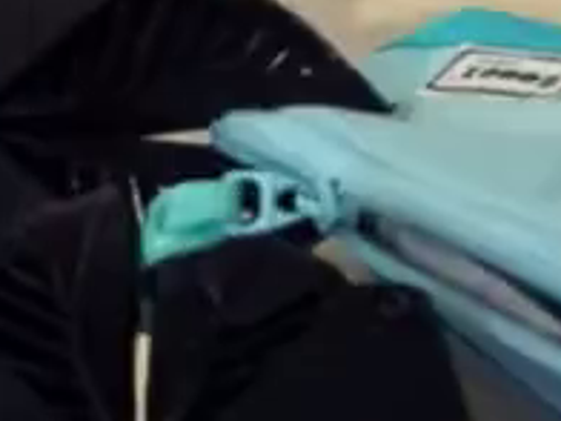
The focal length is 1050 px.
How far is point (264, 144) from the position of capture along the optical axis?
0.647 feet

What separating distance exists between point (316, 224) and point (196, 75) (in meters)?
0.041

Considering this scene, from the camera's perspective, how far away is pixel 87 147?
0.211 meters

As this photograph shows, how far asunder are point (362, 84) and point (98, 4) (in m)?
0.057

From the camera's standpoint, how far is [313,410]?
0.132m

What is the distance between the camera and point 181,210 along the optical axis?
19.0cm

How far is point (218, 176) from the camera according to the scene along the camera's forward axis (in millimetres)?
209

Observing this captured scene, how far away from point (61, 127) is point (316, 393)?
102 mm

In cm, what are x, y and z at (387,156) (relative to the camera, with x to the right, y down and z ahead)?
(2.0, -1.1, 20.4)

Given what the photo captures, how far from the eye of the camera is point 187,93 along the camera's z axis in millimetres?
216

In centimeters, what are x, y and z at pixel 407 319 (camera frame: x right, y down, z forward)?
(1.7, 1.5, 14.7)

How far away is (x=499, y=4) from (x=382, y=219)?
11.0cm

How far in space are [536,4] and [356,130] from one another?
0.104m

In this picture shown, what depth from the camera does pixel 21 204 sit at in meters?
0.202

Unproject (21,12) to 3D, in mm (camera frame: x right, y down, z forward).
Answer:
(-53, -41, 209)

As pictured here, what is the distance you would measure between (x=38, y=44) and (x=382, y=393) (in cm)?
11.1

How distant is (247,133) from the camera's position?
0.201 m

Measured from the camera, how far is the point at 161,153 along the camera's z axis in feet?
0.695
